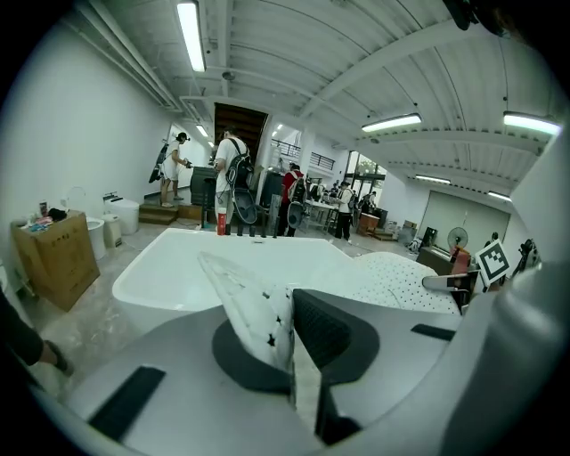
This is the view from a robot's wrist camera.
Would you say the point at column 287, row 109 is behind the point at column 264, row 120, depth-wise, from the camera's view? Return a boolean.
Answer:
false
Is it the case that the point at column 405, row 203 is closer to the camera than the point at column 203, row 123? Return a boolean.
Answer:
false
please estimate depth for the point at column 411, row 209
A rough figure will do.
Answer:
approximately 4.6 meters
How much distance separates the camera from the point at column 291, row 233? A rough figure will do.
Answer:
approximately 2.7 meters
